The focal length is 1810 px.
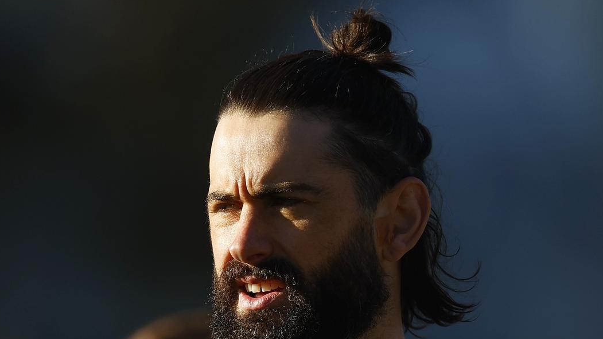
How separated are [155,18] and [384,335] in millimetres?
9148

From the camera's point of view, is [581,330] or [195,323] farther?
[581,330]

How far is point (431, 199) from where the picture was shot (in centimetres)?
741

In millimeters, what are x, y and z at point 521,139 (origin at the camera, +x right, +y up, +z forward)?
(1681, 228, 13820)

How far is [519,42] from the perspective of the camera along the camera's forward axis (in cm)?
1397

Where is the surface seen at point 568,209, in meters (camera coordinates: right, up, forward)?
(2.03, -0.30, 13.79)

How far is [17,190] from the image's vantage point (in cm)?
1476

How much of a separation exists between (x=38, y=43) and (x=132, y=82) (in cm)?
91

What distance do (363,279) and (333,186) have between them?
1.19 feet

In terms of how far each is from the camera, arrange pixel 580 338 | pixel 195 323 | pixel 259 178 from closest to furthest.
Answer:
1. pixel 259 178
2. pixel 195 323
3. pixel 580 338

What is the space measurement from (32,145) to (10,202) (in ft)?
1.65

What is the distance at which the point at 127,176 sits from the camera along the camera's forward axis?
15.0 metres

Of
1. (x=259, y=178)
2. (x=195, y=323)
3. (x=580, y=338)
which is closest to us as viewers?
(x=259, y=178)

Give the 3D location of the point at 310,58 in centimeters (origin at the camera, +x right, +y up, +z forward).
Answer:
(3, 40, 649)

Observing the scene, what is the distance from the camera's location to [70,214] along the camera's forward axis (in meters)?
14.8

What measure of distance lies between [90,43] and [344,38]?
8376 mm

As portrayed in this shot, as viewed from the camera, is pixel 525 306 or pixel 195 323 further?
pixel 525 306

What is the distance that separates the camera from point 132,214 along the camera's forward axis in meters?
15.0

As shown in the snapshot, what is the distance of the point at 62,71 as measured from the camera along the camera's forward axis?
14756 mm

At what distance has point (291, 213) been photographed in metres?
5.76

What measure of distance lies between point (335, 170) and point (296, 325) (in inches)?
22.0

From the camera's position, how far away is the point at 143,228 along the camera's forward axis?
15090 mm

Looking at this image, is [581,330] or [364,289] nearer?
[364,289]
